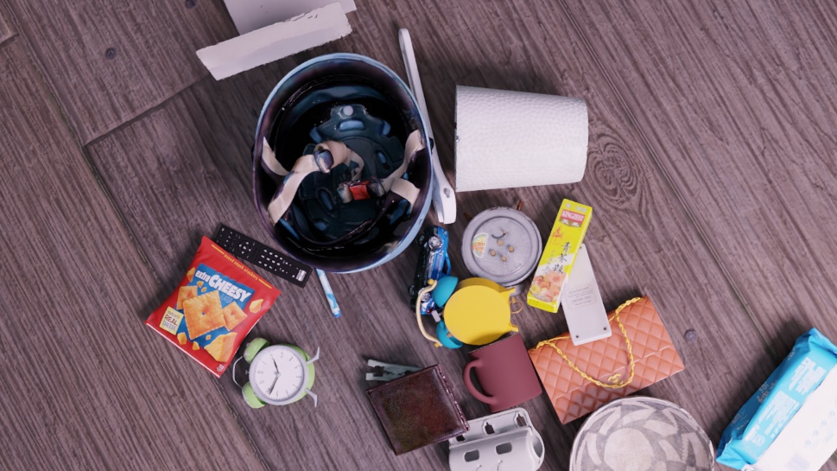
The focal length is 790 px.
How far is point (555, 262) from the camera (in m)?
1.01
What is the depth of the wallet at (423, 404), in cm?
103.6
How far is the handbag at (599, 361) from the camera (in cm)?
103.3
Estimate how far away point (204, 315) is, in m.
1.05
